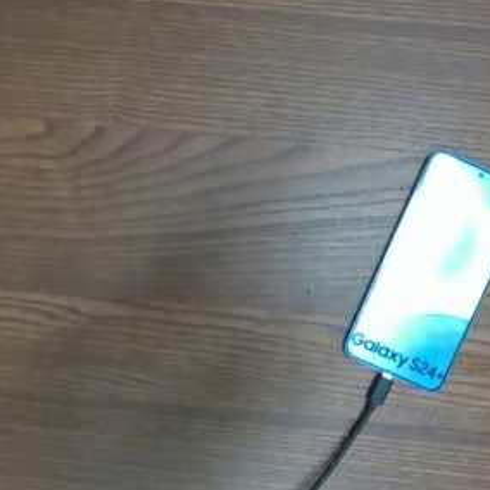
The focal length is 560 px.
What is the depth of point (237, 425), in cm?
40.6
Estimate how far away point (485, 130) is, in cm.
39.5
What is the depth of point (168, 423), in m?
0.406
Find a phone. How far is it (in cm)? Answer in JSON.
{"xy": [458, 223], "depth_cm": 39.0}
